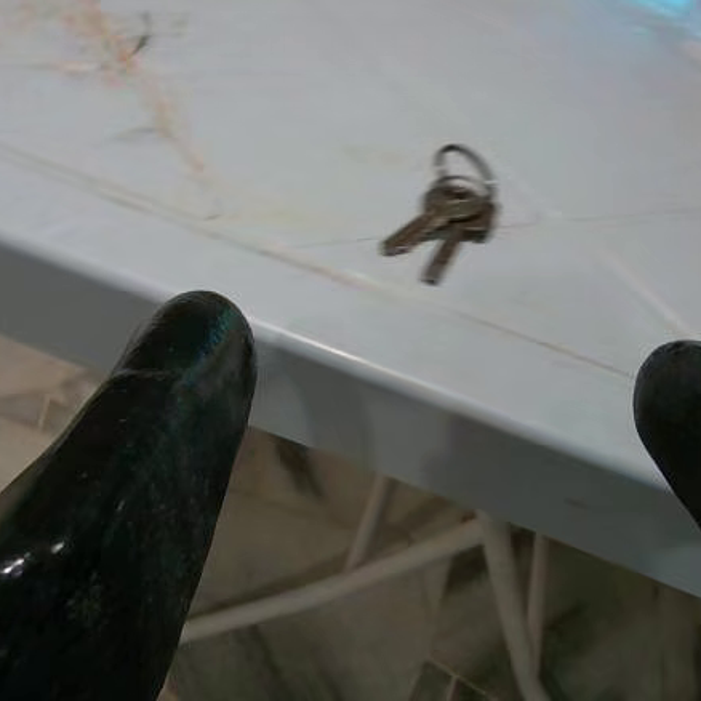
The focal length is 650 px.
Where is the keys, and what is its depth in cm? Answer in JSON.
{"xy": [444, 218], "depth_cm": 22.0}
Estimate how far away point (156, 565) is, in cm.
6.6
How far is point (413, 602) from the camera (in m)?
0.84
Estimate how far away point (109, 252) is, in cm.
17.4
